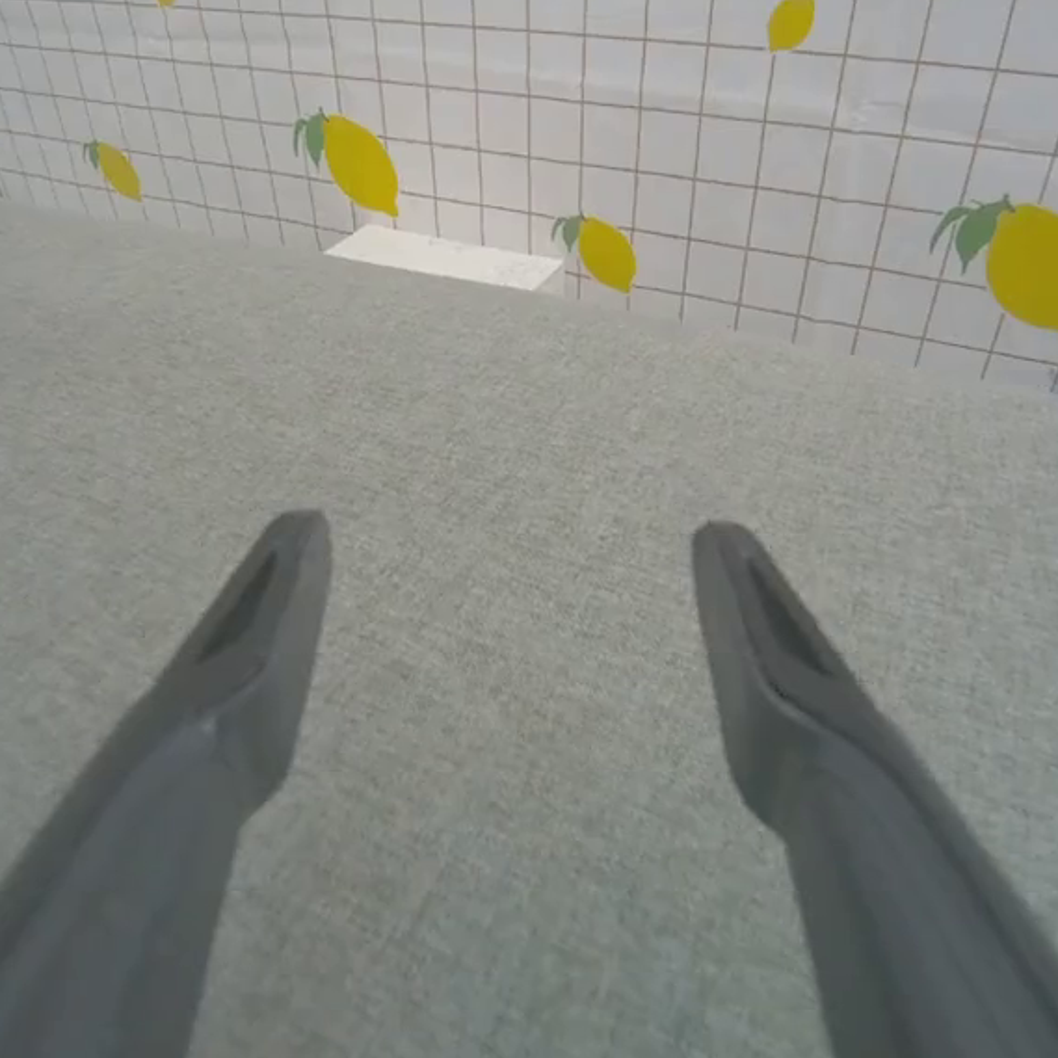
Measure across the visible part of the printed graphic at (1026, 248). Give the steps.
True size ≈ 6.5 cm
Edges: (999, 300), (1047, 210)
Apparent size = √((1047 − 999)² + (300 − 210)²) = 102 px
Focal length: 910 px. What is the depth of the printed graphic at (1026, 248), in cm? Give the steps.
Depth = focal length × true size / apparent size = 910 × 6.5 / 102 = 58.0 cm
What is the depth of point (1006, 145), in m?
0.582
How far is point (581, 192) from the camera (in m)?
0.748
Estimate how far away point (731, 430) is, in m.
0.202
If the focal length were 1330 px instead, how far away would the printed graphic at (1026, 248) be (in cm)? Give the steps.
Depth = focal length × true size / apparent size = 1330 × 6.5 / 102 = 84.8 cm
